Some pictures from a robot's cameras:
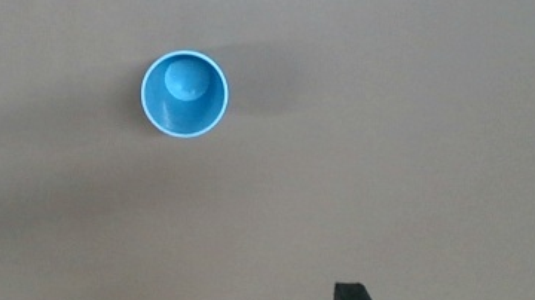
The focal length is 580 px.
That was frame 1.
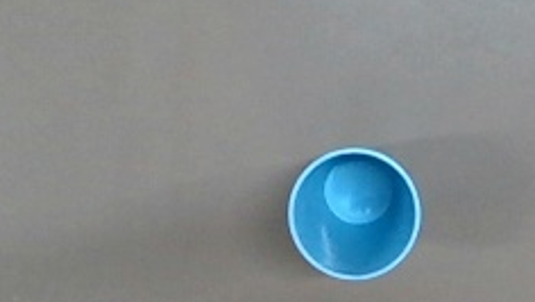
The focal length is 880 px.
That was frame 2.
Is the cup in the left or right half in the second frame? right
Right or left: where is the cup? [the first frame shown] left
